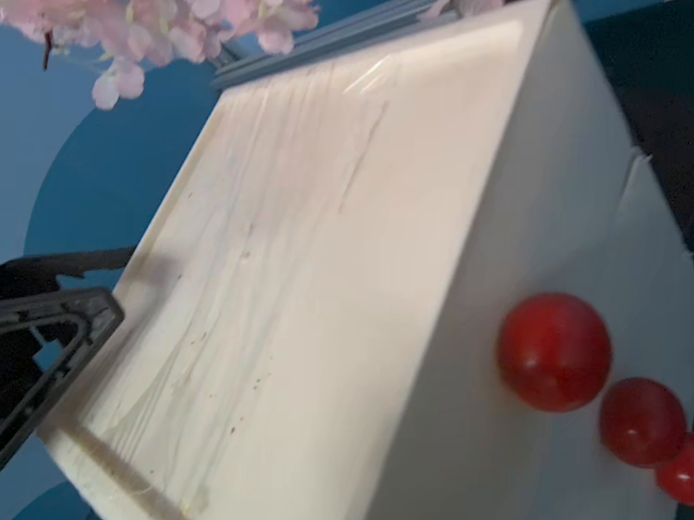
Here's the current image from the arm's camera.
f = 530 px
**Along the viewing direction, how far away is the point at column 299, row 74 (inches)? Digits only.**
10.2

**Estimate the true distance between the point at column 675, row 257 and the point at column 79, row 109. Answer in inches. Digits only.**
27.3

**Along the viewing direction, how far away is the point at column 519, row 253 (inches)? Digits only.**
6.0

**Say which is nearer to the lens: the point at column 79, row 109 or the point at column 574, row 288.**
point at column 574, row 288

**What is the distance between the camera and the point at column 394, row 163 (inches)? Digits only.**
7.0

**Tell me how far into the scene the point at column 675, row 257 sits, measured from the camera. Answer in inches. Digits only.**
8.9

